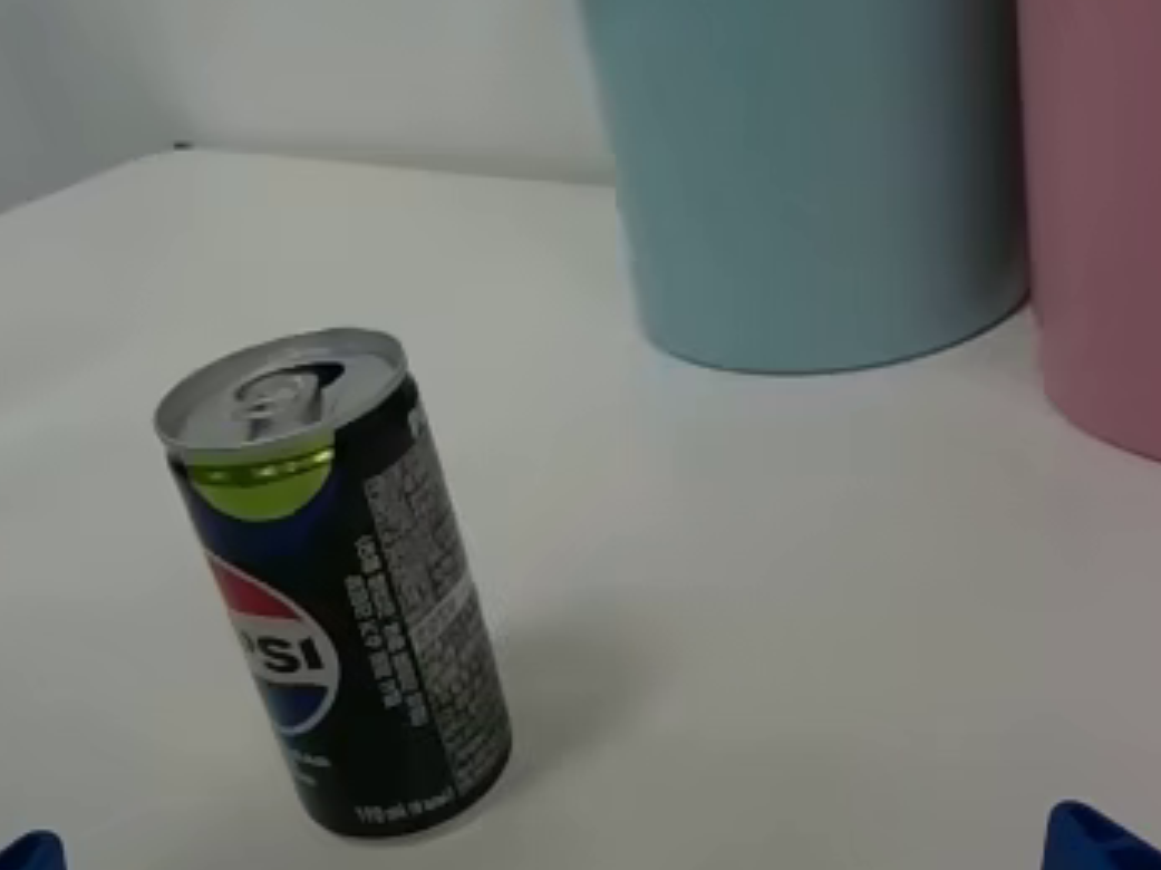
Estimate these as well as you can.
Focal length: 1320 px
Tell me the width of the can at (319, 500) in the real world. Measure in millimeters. Roughly 50mm
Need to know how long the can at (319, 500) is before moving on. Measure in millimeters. Roughly 112mm
